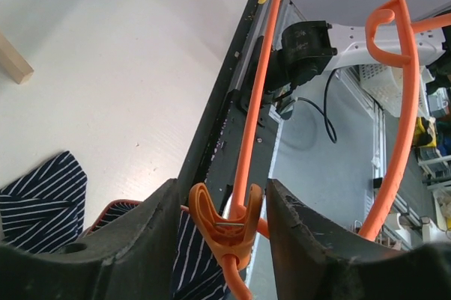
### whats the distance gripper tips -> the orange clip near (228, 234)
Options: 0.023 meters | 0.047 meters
0.023 meters

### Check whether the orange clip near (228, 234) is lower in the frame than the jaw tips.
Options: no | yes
yes

